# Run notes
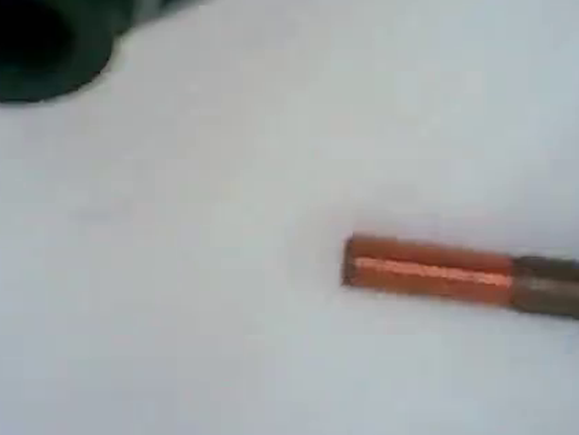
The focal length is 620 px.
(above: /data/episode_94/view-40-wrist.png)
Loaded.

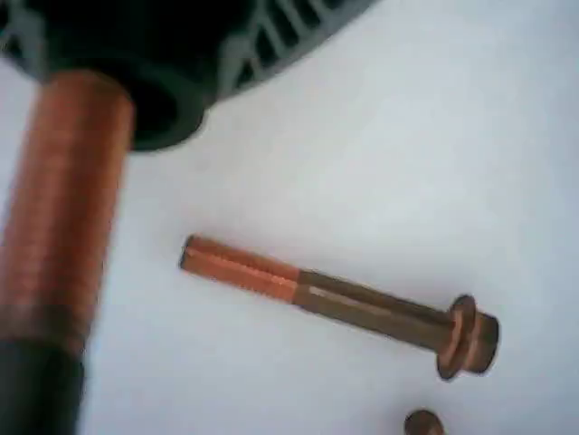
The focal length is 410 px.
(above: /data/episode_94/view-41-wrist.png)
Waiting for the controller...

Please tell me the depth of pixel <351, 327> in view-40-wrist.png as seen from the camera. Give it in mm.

Looks like 232 mm.

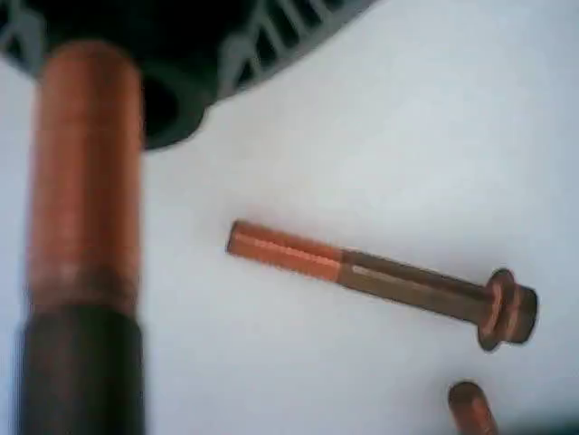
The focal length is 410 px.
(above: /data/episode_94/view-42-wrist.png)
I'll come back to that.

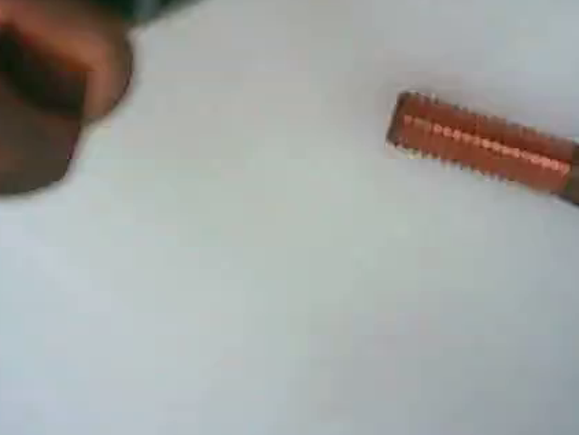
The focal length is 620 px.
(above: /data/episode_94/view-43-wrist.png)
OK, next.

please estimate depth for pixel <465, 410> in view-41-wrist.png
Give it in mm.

About 180 mm.

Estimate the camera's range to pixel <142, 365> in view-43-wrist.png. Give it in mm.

Around 218 mm.

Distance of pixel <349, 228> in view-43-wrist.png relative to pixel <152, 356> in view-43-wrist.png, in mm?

Estimated: 97 mm.

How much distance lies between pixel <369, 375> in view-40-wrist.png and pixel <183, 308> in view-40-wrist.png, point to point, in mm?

It comes to 71 mm.

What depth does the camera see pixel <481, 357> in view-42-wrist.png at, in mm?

Looks like 199 mm.

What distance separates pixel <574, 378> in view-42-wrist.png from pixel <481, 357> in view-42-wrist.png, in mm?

Estimated: 49 mm.

